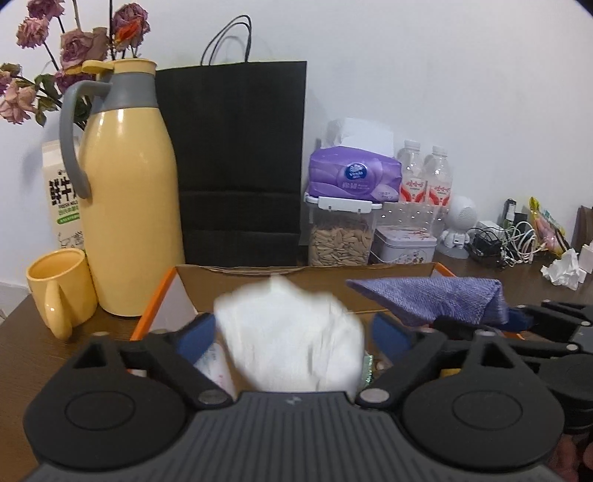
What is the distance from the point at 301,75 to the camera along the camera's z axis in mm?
338

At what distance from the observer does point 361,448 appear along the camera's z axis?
0.141ft

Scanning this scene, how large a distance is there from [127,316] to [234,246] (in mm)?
200

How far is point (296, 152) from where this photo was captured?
15.15 inches

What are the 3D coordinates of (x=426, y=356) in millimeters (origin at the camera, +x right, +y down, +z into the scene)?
(42, 35, 77)

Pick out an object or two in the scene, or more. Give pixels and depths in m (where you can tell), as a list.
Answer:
- bunched white cloth [293, 337]: 0.132 m
- open cardboard box [304, 273]: 0.313 m
- purple cloth [430, 299]

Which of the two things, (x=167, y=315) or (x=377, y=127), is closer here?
(x=167, y=315)

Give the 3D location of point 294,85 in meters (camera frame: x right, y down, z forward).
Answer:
(-0.001, -0.231, 0.345)

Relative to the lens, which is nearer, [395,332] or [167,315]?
[395,332]

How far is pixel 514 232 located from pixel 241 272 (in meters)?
0.654

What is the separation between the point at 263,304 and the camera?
0.475 ft

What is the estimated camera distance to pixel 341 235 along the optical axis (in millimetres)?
423

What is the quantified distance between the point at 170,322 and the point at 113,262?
112 mm

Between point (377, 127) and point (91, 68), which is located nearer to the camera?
point (91, 68)

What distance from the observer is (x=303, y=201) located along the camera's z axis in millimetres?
431

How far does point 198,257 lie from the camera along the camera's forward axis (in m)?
0.438

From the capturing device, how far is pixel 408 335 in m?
0.105

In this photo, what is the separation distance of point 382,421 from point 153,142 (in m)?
0.325
